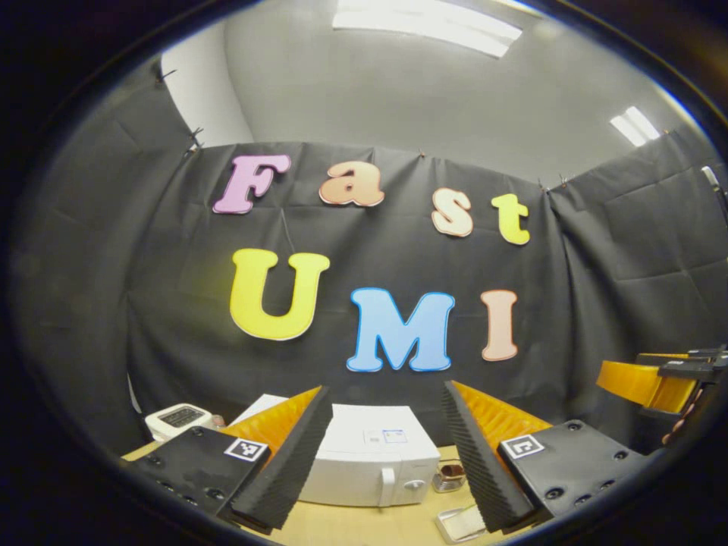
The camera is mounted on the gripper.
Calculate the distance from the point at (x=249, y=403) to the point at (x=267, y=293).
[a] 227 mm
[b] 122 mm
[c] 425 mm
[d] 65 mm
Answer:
c
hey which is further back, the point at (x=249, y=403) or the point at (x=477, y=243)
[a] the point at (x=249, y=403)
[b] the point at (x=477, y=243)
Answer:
b
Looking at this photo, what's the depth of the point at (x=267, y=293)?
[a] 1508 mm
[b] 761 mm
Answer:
b
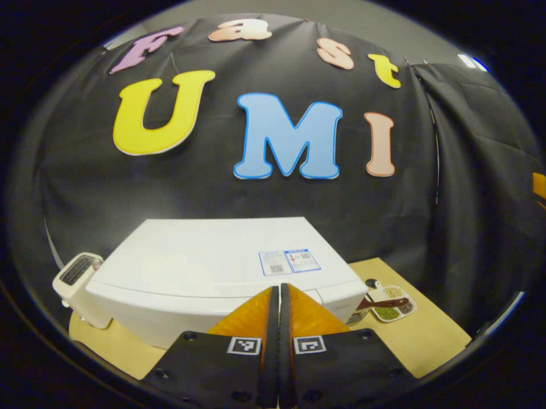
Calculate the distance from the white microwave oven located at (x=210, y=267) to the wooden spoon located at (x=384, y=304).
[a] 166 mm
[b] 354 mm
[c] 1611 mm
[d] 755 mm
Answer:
b
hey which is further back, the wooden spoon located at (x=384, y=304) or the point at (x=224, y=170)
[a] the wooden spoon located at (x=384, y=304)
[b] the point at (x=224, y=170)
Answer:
b
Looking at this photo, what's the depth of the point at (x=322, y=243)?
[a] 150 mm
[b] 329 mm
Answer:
b
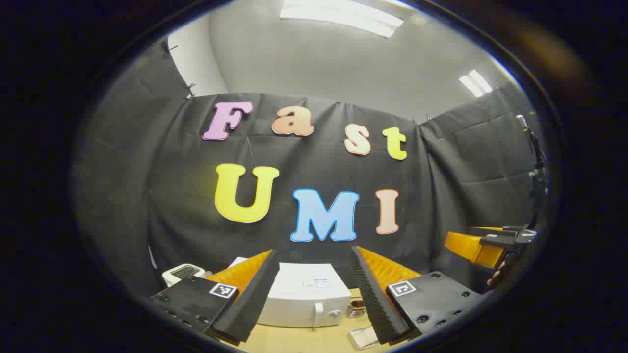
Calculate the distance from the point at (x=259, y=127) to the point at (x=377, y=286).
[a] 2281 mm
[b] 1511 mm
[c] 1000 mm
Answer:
c
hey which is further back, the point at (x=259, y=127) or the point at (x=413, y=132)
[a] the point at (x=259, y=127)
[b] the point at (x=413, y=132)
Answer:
b
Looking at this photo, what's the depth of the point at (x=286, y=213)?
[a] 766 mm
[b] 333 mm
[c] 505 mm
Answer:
a
